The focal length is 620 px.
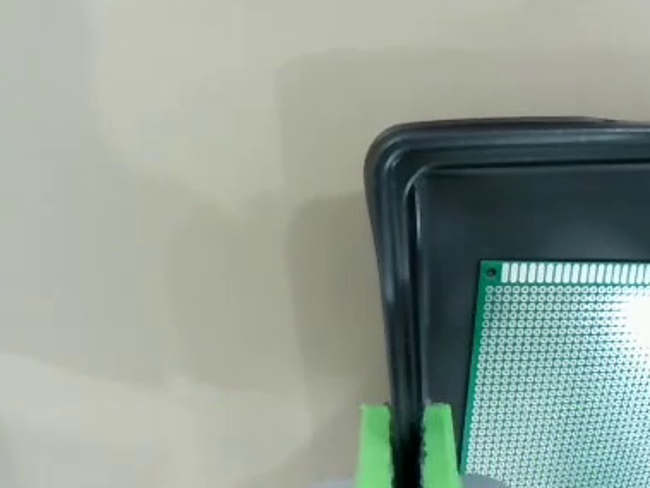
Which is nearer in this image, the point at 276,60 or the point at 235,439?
the point at 276,60

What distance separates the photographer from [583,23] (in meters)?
0.14

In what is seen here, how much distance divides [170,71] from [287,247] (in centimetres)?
5.3

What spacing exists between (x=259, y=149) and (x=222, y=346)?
55mm

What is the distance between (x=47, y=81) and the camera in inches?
5.74

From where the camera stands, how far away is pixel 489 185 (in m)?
0.15

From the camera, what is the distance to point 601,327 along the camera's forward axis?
0.16 m

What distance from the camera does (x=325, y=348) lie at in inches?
6.57

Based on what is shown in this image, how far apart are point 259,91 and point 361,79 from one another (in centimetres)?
2.5

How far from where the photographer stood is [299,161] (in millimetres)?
152

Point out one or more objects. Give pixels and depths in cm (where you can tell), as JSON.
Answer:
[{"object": "matt beige worktop", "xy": [119, 177], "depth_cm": 15.3}, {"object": "perforated green board", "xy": [597, 391], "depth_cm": 17.0}, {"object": "glossy black plastic tray", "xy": [618, 160]}]

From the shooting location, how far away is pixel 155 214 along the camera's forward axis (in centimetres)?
15.6

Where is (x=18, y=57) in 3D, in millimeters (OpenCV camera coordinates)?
(-82, -48, 144)

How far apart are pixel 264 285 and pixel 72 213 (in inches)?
2.18

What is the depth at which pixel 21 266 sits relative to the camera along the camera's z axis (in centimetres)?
16.0

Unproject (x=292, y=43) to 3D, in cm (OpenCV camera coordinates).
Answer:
(-0.9, -4.8, 14.3)
